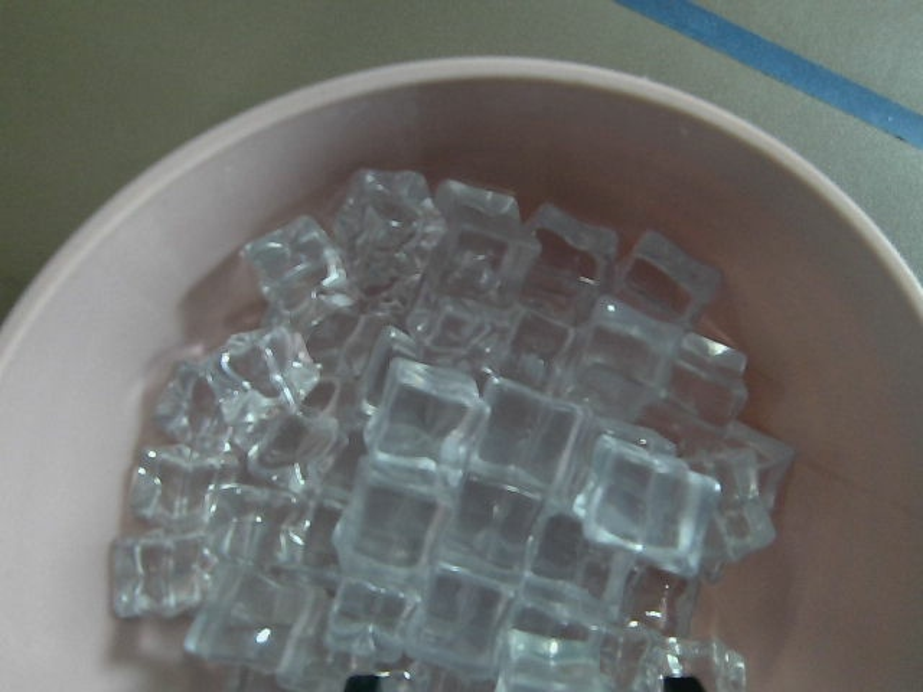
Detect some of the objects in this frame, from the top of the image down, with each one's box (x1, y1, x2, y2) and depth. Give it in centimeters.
pink bowl: [0, 58, 923, 692], 14.7 cm
clear plastic ice cube: [333, 170, 446, 316], 15.6 cm
clear plastic ice cube: [427, 180, 539, 307], 16.2 cm
clear plastic ice cube: [519, 203, 619, 324], 17.0 cm
clear plastic ice cube: [242, 216, 356, 324], 15.8 cm
clear plastic ice cube: [614, 231, 721, 326], 16.9 cm
clear plastic ice cube: [565, 297, 682, 422], 16.4 cm
clear plastic ice cube: [668, 332, 747, 427], 16.9 cm
clear plastic ice cube: [365, 359, 486, 483], 15.9 cm
clear plastic ice cube: [470, 378, 584, 494], 16.1 cm
clear plastic ice cube: [130, 444, 239, 531], 16.3 cm
clear plastic ice cube: [333, 464, 447, 582], 16.1 cm
clear plastic ice cube: [438, 471, 542, 584], 16.1 cm
clear plastic ice cube: [206, 484, 306, 565], 16.4 cm
clear plastic ice cube: [111, 531, 211, 618], 16.2 cm
clear plastic ice cube: [185, 562, 312, 673], 16.3 cm
clear plastic ice cube: [407, 564, 513, 679], 16.2 cm
clear plastic ice cube: [324, 577, 415, 663], 16.3 cm
clear plastic ice cube: [663, 637, 746, 692], 18.1 cm

